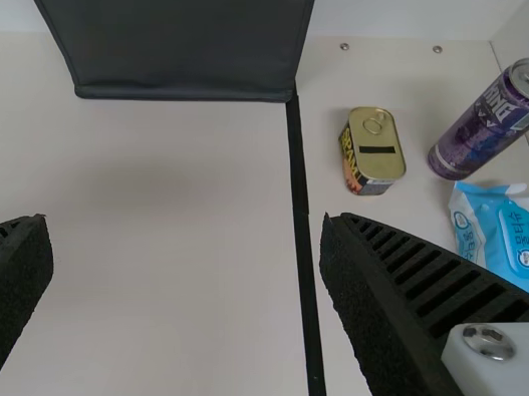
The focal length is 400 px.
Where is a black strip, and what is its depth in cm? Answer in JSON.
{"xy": [297, 159], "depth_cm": 50.2}
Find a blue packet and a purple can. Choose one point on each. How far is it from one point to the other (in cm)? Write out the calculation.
Blue packet: at (493, 220), depth ≈ 41.4 cm
Purple can: at (500, 115), depth ≈ 38.5 cm
Offset across the image ≈ 10.5 cm
Depth offset = 41.4 − 38.5 = 2.9 cm
Straight-line distance = √(offset across the image² + depth offset²) = √(10.5² + 2.9²) = 10.9 cm
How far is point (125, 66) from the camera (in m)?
0.49
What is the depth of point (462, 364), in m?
0.06
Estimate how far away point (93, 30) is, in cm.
44.2
